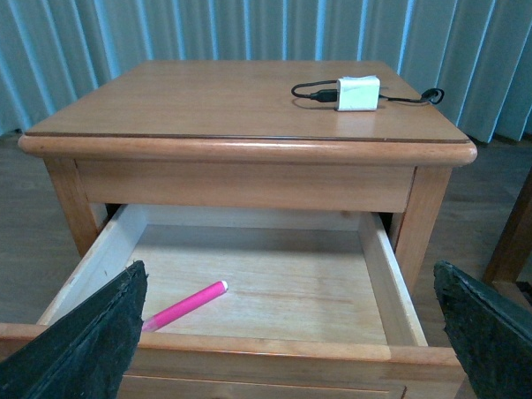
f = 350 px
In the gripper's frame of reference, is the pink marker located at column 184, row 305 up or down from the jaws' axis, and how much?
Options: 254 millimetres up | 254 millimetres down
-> 254 millimetres down
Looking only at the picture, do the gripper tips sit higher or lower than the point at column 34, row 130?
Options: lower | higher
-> lower
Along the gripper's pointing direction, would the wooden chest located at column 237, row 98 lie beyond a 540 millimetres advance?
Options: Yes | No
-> No
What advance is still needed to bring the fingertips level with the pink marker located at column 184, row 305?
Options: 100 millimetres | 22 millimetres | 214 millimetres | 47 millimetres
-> 214 millimetres
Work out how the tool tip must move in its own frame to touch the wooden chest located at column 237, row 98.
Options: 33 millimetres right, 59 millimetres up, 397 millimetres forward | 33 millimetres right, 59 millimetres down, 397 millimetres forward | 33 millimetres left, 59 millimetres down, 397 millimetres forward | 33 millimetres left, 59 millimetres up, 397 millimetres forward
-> 33 millimetres left, 59 millimetres down, 397 millimetres forward
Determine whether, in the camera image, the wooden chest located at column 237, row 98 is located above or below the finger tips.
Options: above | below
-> above
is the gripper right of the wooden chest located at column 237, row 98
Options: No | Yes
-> Yes
